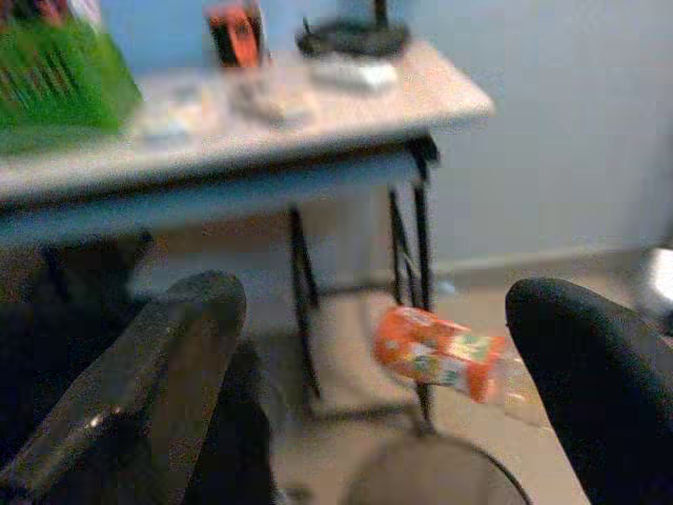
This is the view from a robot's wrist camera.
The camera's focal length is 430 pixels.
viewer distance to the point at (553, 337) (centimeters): 8.4
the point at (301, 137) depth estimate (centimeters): 42.1
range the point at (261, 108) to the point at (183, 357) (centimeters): 42.9
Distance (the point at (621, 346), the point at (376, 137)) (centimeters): 37.8
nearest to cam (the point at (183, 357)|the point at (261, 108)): point at (183, 357)
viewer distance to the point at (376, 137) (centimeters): 42.1
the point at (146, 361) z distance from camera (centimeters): 6.1
